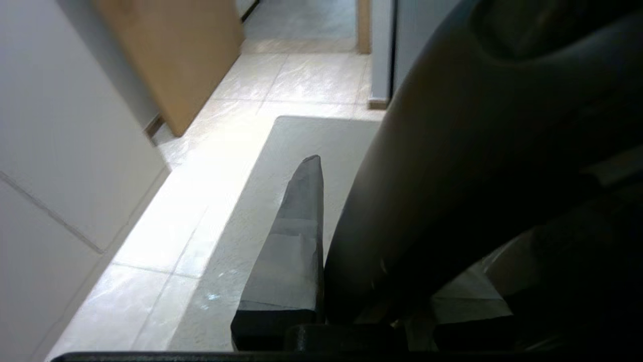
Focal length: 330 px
Which object lies further away from the lens, point (174, 186) or point (32, 38)? Answer in JSON.
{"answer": "point (174, 186)"}
Work out how far the floor near (166, 210) is from point (220, 183). Measure in m. Answer in JSON.
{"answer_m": 0.29}
how far is it point (32, 38) to point (68, 287)
Measure in m. Answer in JSON.
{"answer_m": 0.92}
Does point (68, 287) lie farther from the camera than point (133, 187)? Answer in JSON.
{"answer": false}
How far back from the lens is the floor near (166, 210) (m)? Answer in JSON.
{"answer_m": 1.63}
